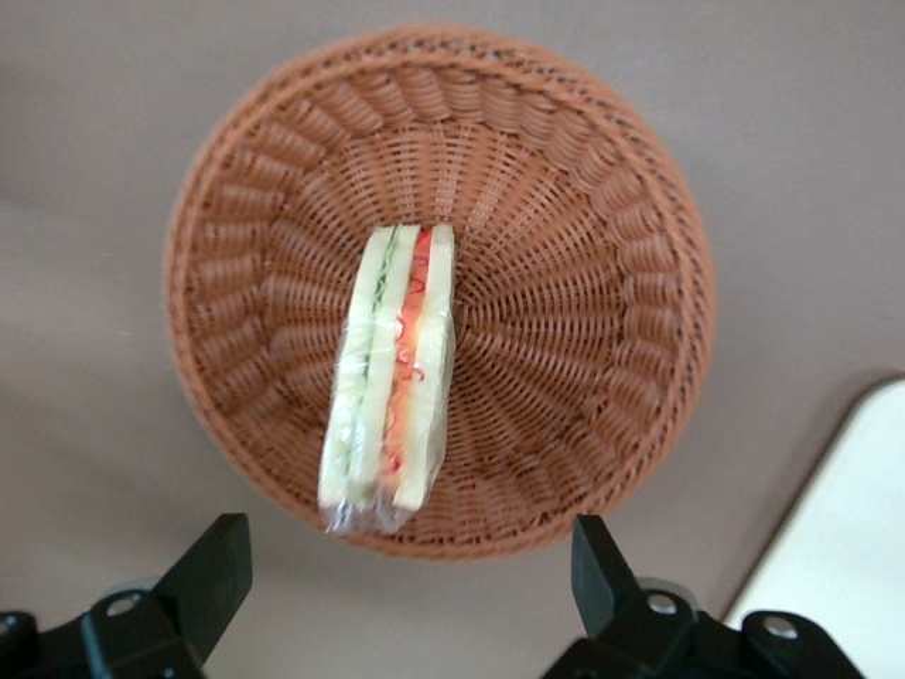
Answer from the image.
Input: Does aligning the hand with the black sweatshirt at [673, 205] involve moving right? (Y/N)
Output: No black sweatshirt in view, so I can't say.
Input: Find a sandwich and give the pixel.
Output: [389, 374]
